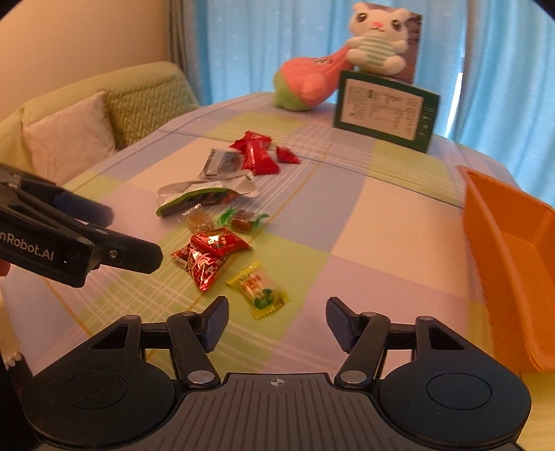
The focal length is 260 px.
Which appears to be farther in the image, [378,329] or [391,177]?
[391,177]

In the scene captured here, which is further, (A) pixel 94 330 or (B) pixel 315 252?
(B) pixel 315 252

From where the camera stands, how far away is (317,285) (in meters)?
0.204

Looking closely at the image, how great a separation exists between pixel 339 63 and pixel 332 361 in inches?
23.96

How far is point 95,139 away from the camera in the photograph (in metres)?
0.874

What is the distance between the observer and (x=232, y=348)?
0.162 metres

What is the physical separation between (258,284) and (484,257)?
0.731 ft

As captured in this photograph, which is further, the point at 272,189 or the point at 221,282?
the point at 272,189

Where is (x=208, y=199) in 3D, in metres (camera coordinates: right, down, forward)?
(-0.073, -0.044, 0.274)

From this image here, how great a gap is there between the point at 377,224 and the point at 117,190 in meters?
0.327

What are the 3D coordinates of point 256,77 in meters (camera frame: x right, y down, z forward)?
(-0.088, -0.730, 1.010)

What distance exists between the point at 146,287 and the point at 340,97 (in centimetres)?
46.7

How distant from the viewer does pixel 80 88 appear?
82.2 cm

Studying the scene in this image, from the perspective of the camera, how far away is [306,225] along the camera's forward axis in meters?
0.259

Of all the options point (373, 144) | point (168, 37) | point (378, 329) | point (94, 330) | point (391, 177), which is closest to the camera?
point (378, 329)

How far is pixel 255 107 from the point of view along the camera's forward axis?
1.895 ft

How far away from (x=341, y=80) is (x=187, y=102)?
94.8 cm

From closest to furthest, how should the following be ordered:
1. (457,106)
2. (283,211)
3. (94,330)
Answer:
(94,330) < (283,211) < (457,106)

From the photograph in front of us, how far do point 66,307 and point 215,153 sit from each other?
259 millimetres

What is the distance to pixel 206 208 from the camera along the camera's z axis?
0.274 m

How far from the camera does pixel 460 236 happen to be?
10.07 inches

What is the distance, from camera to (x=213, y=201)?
275 mm

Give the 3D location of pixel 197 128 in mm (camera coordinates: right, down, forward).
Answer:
(-153, -219, 462)
